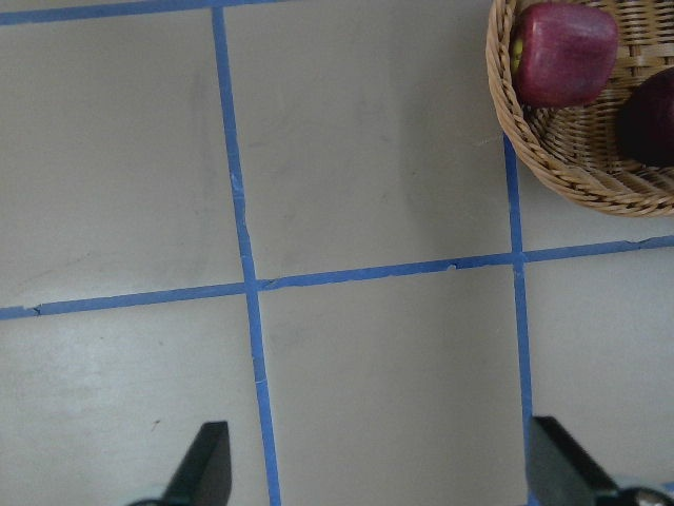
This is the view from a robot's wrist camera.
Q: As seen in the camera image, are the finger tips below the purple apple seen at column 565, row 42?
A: yes
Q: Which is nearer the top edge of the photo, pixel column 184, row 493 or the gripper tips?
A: the gripper tips
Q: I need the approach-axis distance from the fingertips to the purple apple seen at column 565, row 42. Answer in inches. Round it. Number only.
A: 8
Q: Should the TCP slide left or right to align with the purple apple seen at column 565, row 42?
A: right
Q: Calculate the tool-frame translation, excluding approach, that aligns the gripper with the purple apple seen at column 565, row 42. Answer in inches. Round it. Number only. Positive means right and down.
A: [6, -7]
